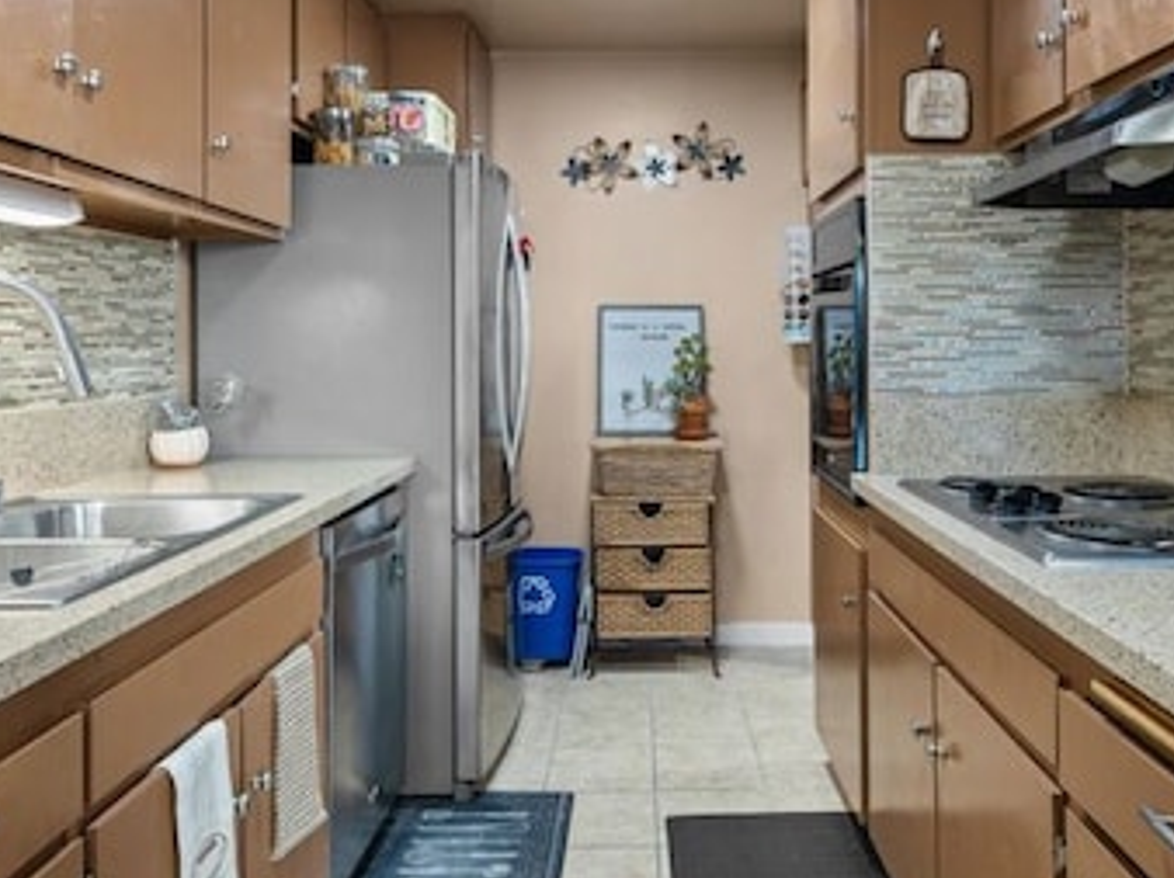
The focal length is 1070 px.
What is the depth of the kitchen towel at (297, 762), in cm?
184.9
